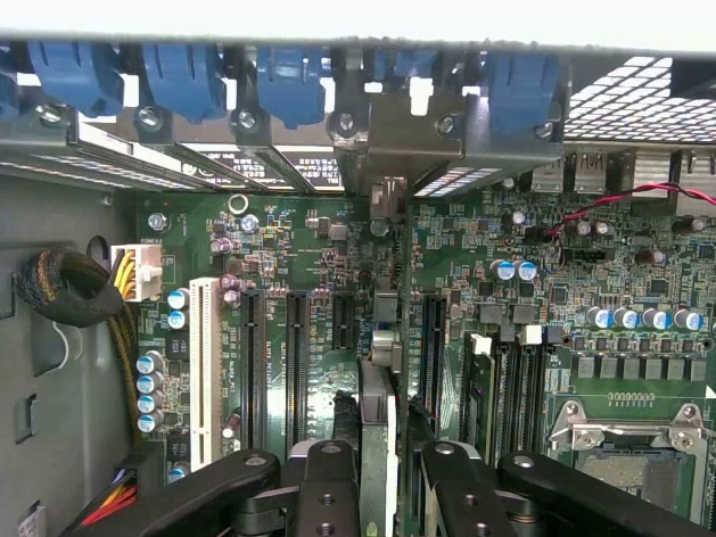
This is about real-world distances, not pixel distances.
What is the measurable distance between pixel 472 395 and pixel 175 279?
0.474 feet

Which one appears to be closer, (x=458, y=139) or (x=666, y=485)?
(x=458, y=139)

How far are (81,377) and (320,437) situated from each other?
10.4cm

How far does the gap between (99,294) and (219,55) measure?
0.372 ft

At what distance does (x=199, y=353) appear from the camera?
19.4 centimetres

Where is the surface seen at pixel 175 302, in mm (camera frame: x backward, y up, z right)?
(-197, -15, -80)

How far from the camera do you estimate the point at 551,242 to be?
0.663ft

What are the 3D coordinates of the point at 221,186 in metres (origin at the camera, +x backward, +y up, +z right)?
(-0.188, 0.035, -0.057)

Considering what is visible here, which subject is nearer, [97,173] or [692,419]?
[97,173]

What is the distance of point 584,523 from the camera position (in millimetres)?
84

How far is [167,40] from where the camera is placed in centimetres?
5.1

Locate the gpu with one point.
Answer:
(380, 418)

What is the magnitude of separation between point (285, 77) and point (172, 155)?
0.04 meters

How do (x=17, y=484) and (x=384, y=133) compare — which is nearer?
(x=384, y=133)

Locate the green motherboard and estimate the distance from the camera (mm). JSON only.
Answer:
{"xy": [326, 281], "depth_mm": 203}

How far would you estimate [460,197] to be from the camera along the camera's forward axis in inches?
7.91

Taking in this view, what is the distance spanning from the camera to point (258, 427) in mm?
207

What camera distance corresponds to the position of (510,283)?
0.670 ft

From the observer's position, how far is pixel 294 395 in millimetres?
207
